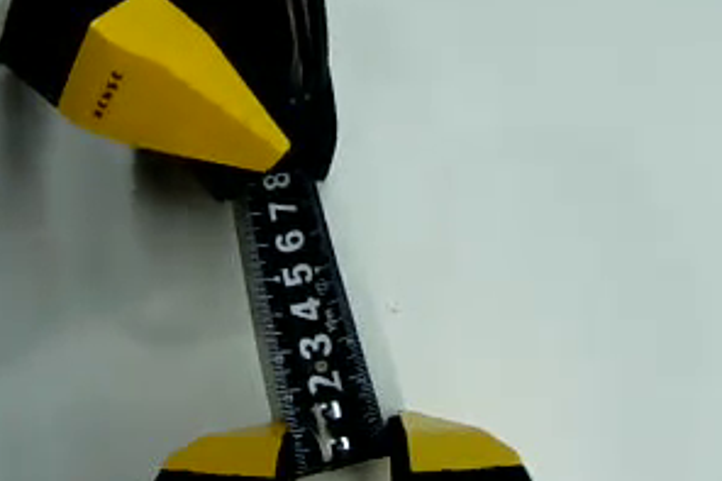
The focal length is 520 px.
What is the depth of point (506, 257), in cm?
14.7
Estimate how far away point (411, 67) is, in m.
0.182
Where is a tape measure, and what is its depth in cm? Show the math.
Position in the image: (308, 340)
Opposite edges: (257, 334), (348, 307)
Span in pixels = √((348 - 257)² + (334 - 307)²) = 95 px
Real span ≈ 2.3 cm
Depth = focal length · real span / span in pixels = 520 · 2.3 / 95 = 12.6 cm
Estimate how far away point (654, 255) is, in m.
0.143
